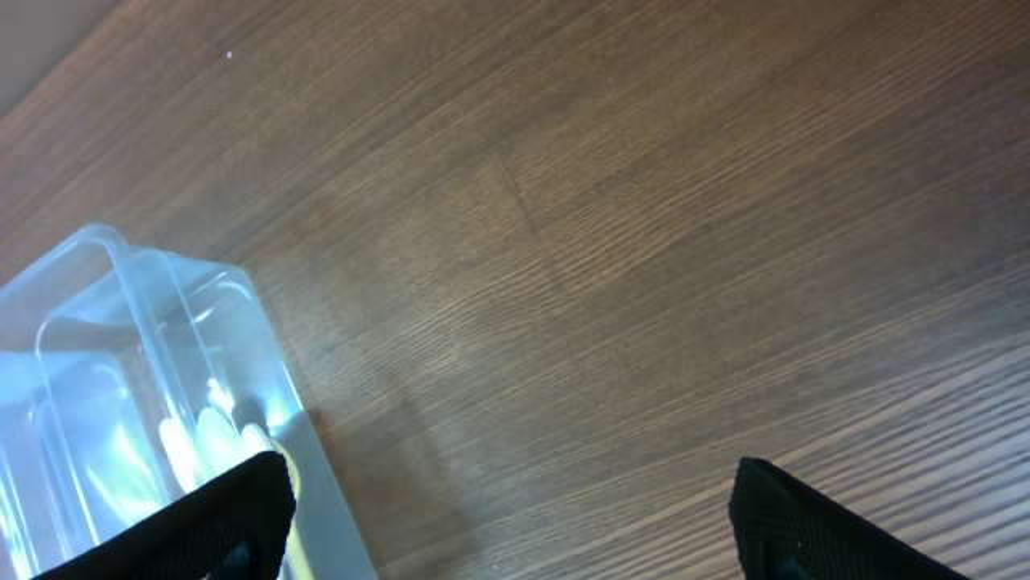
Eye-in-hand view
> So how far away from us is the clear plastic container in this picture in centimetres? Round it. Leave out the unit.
38
